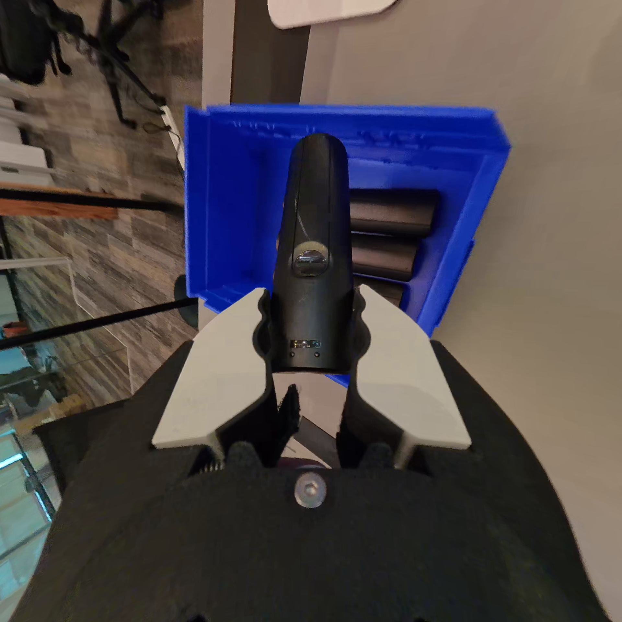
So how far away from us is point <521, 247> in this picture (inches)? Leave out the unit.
8.9
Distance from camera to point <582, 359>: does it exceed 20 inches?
nope
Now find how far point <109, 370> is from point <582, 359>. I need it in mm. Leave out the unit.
4167
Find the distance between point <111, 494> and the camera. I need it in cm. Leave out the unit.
5.2
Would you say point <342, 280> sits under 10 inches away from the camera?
yep
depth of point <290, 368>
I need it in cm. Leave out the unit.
11.6
